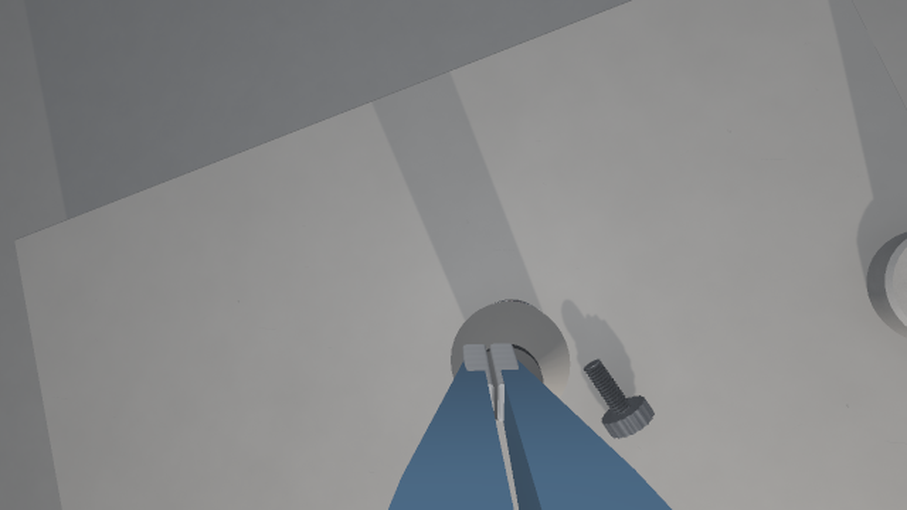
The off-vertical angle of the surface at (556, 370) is 26°.
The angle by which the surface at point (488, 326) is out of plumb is 26°.
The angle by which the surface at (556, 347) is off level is 64°.
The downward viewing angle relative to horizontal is 80°.
